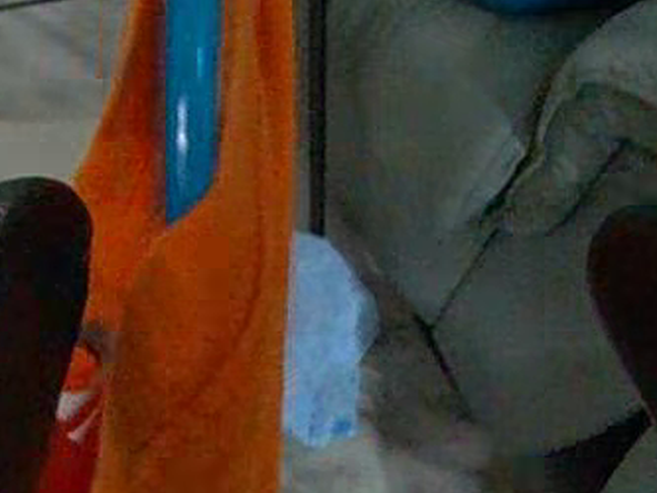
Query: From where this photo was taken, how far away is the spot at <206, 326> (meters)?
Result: 0.098 m
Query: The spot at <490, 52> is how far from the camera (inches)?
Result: 26.0 in
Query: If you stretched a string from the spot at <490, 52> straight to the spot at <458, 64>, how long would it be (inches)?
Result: 1.1 in
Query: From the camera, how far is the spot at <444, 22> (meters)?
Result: 0.687 m
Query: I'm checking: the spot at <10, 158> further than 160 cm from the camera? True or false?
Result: False
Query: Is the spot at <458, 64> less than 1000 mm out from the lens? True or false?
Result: True
